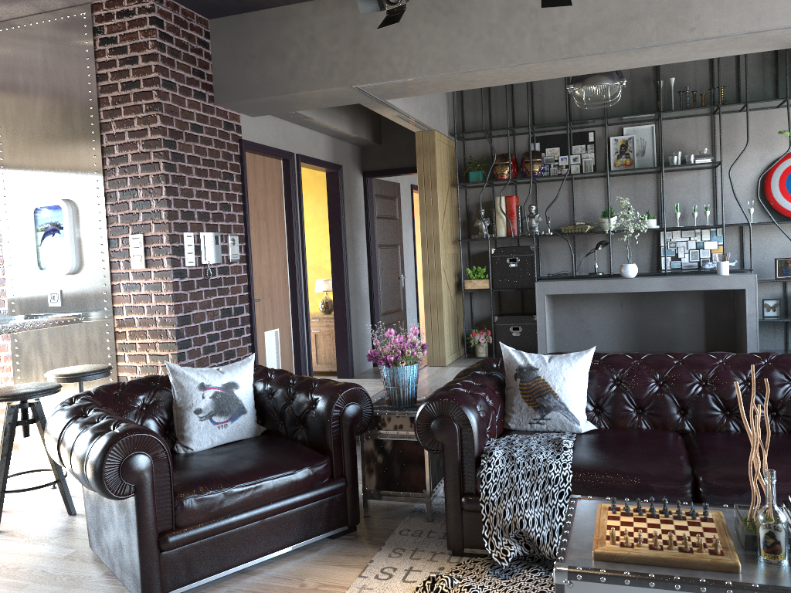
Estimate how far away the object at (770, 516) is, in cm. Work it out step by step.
Opposite edges: (768, 469), (775, 564)
True size ≈ 29.4 cm
Size in pixels = √((775 - 768)² + (564 - 469)²) = 95 px
Focal length ≈ 680 px
Distance from the camera = focal length × true size / size in pixels = 680 × 29.4 / 95 = 210.4 cm
